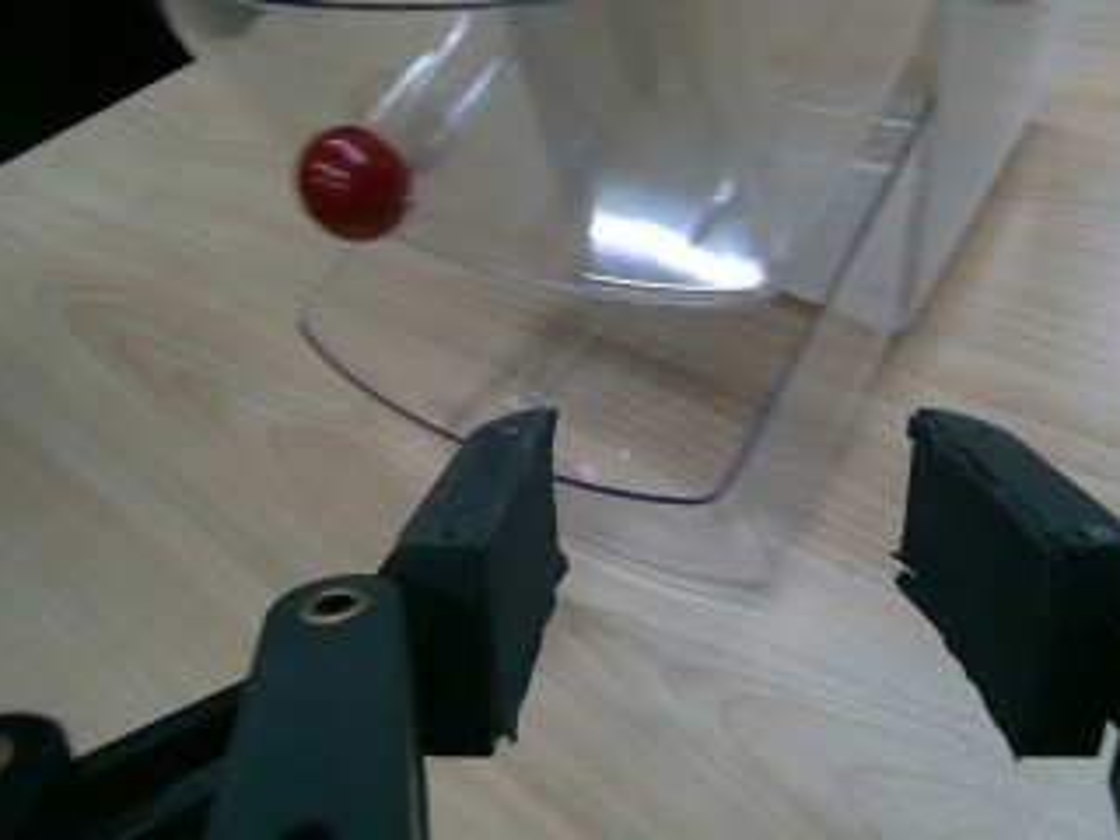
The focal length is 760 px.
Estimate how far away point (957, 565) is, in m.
0.086
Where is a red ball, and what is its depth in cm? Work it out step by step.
Position in the image: (348, 173)
Endpoints: (317, 219), (389, 147)
Span in the image = √((389 − 317)² + (219 − 147)²) = 102 px
True span ≈ 1.5 cm
Distance from the camera = focal length × true span ÷ span in the image = 760 × 1.5 ÷ 102 = 11.2 cm
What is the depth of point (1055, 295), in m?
0.235
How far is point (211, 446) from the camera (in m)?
0.248
